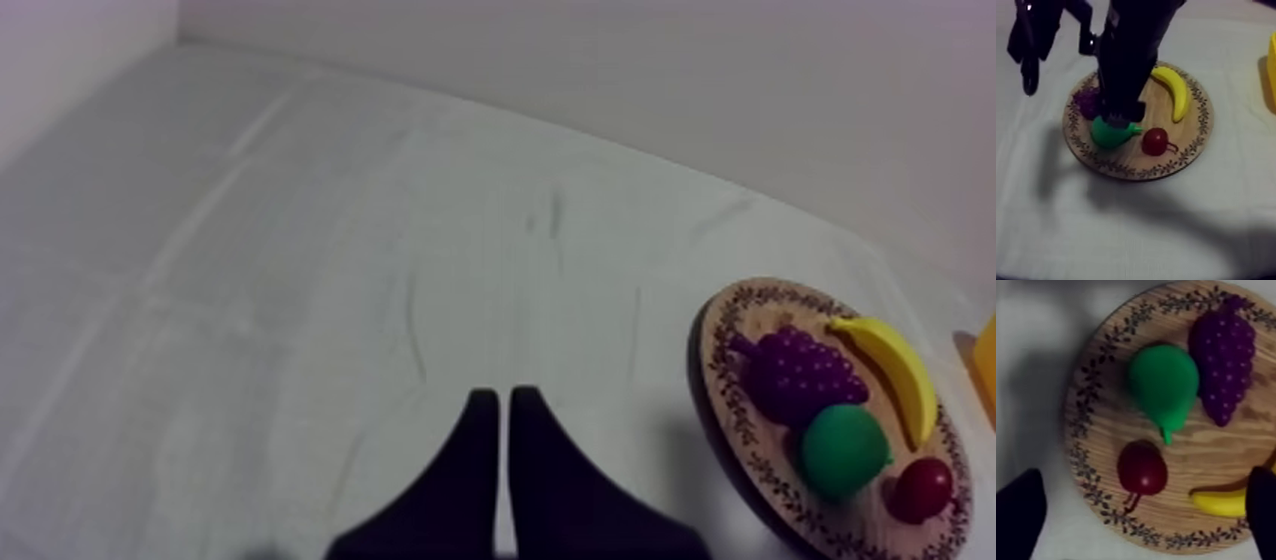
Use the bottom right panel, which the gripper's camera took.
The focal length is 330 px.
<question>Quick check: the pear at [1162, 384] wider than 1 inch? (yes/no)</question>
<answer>yes</answer>
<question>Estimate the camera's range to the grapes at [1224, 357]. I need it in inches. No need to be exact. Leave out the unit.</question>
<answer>12</answer>
